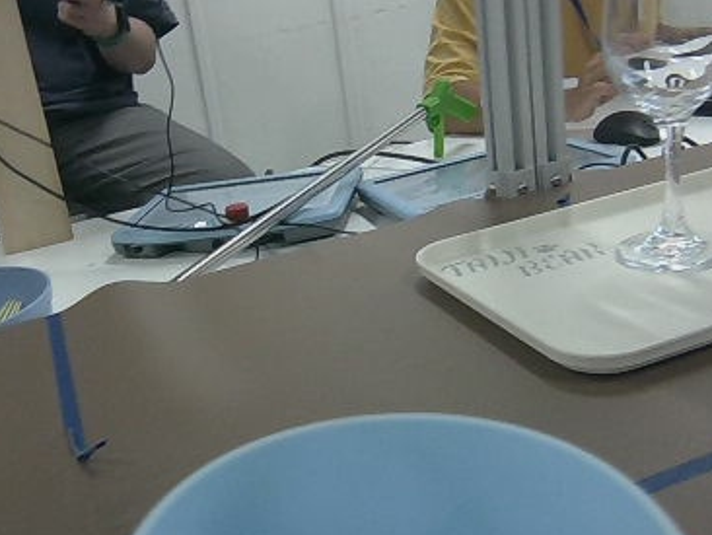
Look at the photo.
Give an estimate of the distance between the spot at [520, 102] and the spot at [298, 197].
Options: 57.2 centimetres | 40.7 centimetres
40.7 centimetres

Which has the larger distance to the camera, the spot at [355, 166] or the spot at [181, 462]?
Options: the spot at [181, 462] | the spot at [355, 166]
the spot at [355, 166]

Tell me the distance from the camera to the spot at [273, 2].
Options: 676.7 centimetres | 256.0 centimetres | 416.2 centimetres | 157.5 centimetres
256.0 centimetres

